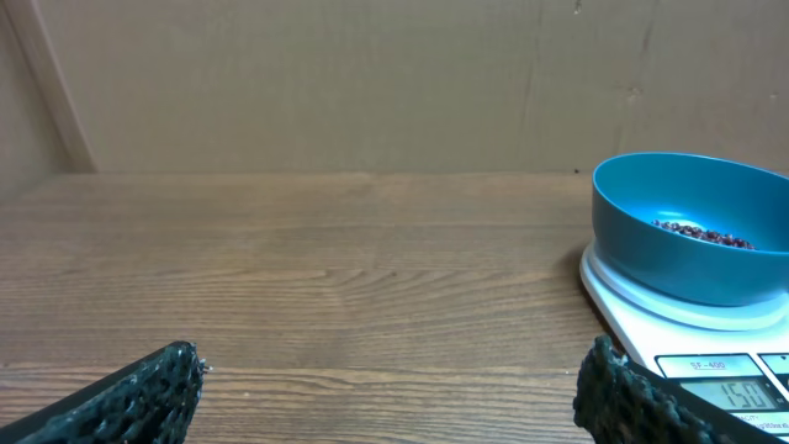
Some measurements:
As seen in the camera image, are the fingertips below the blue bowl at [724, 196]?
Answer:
yes
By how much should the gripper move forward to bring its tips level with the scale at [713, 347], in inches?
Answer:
~5.8 in
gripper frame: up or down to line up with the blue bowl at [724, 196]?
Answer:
down
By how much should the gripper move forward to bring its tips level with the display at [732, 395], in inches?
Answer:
~4.5 in
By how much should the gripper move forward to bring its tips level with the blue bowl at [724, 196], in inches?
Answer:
~10.8 in
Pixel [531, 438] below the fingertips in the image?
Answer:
yes
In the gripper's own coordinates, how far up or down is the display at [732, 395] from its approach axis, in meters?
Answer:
0.142 m down
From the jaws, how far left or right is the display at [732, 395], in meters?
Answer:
0.220 m right
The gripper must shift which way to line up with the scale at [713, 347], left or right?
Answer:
right
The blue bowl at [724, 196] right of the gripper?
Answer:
yes
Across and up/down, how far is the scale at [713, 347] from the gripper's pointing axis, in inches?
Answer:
9.1 in right, 5.3 in down
